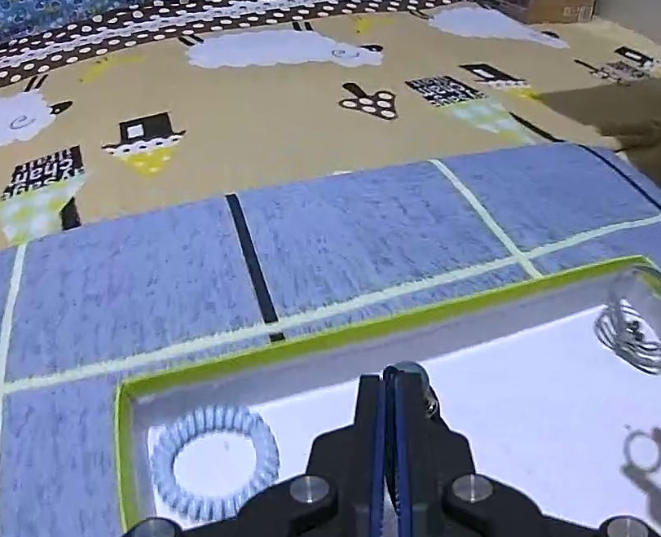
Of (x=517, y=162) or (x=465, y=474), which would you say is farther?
(x=517, y=162)

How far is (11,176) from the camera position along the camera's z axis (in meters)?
0.507

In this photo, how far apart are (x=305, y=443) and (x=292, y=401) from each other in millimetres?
22

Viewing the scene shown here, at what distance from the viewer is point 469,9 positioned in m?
1.125

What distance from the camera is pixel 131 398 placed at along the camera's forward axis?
0.192 m

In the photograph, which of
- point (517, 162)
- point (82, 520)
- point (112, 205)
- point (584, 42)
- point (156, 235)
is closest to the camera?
point (82, 520)

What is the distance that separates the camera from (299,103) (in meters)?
0.649

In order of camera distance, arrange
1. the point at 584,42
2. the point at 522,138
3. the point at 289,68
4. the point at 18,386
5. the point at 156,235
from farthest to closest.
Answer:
the point at 584,42
the point at 289,68
the point at 522,138
the point at 156,235
the point at 18,386

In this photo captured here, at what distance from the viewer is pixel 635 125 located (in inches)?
23.75

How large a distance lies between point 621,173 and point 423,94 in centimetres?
36.1

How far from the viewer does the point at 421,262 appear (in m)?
0.290

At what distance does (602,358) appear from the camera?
0.230m

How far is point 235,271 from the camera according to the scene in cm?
28.6

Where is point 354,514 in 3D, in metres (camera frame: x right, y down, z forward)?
(0.003, 0.041, 0.077)

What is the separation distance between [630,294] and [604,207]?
10.4 cm

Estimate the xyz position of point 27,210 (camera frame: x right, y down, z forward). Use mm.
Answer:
(-312, -56, 443)

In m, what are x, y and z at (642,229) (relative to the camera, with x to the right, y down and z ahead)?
(0.229, -0.028, 0.317)

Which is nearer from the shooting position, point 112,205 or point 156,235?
point 156,235

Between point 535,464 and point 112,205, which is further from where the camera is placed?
point 112,205

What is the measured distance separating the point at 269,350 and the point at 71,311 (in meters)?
0.137

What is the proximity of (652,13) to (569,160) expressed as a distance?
1077 millimetres

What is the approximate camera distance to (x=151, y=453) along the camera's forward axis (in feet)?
0.635

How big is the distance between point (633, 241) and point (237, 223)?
0.272m
